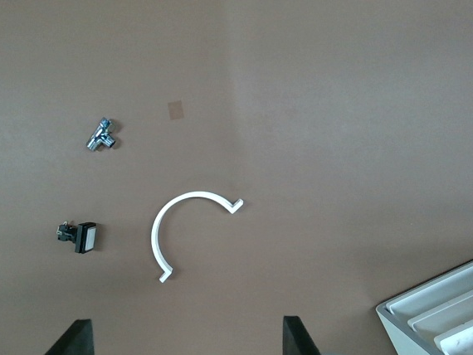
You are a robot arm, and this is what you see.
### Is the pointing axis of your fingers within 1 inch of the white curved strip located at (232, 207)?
no

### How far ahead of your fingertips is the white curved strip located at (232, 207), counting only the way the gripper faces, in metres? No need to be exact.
0.38

